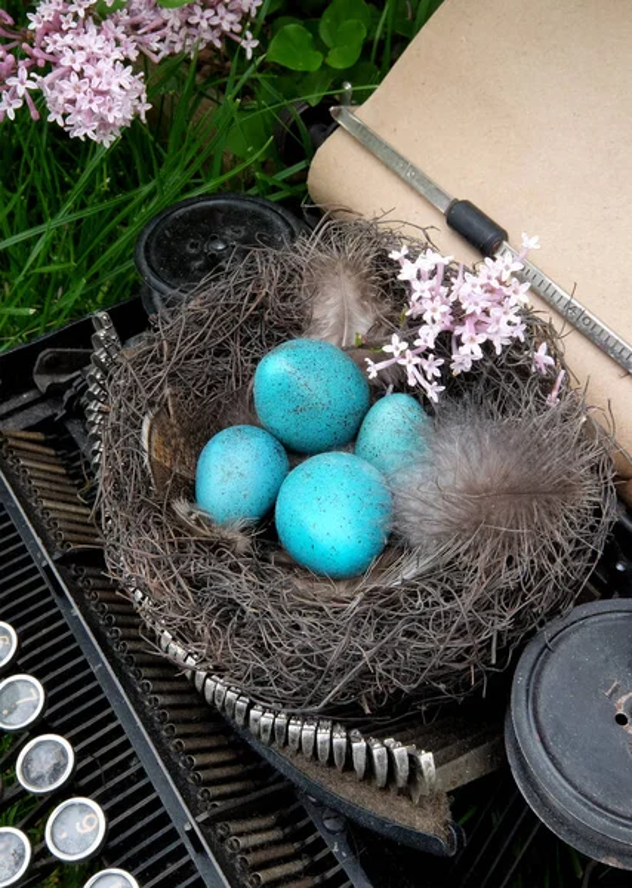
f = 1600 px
To grasp the grey feather seen at (502, 489), what opening width is needed in inches? -> 1.7
How long does the black metal spool seen at (206, 240) measure from end to end in inches? -> 1.8
Before I do anything, I need to know how wide the turquoise egg seen at (335, 514) is. Use inches. -> 1.1
Estimate the round typewriter key seen at (76, 831)'s real width, not how big it looks in the image. Use inches. -> 0.6
Which is closer to where the photo was taken from, the black metal spool seen at (206, 240) or the grey feather seen at (502, 489)? -> grey feather
